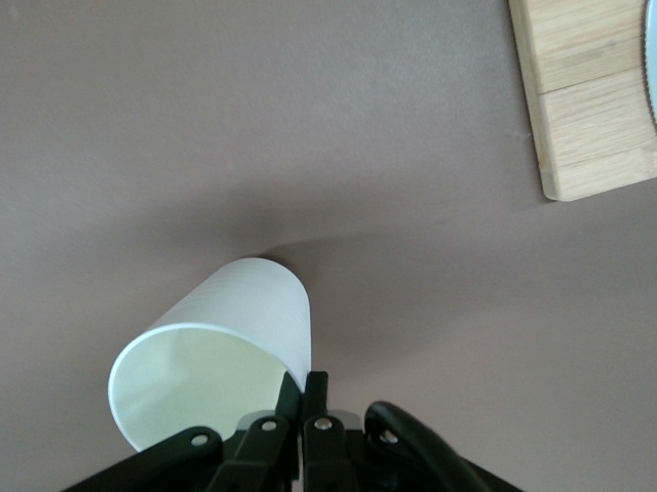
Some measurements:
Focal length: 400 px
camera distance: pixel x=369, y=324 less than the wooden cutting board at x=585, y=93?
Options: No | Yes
No

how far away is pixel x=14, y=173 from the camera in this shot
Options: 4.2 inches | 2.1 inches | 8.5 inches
8.5 inches

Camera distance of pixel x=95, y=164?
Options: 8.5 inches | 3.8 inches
8.5 inches

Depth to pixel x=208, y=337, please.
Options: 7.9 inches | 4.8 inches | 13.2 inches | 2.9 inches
7.9 inches

